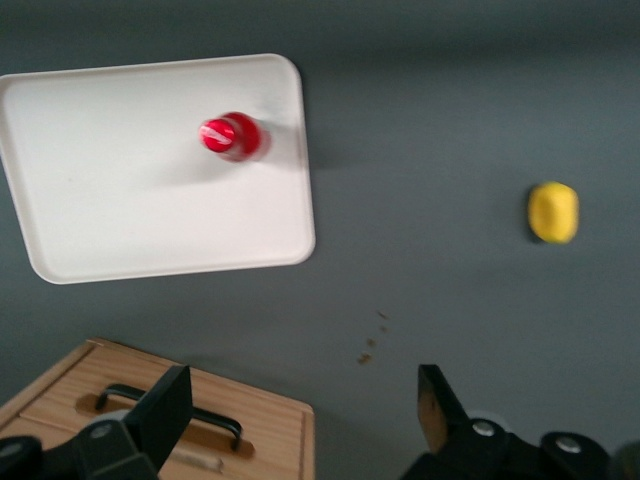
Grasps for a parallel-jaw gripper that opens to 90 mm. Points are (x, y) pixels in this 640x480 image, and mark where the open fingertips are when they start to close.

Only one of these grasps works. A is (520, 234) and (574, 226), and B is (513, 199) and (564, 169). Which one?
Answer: A

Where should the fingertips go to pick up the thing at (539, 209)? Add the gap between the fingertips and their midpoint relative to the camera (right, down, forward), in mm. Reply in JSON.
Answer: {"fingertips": [[519, 225], [576, 209]], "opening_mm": 80, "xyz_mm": [304, -31, 520]}

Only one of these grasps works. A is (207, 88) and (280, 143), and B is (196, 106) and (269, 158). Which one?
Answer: B

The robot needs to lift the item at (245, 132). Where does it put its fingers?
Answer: [[193, 116], [267, 155]]

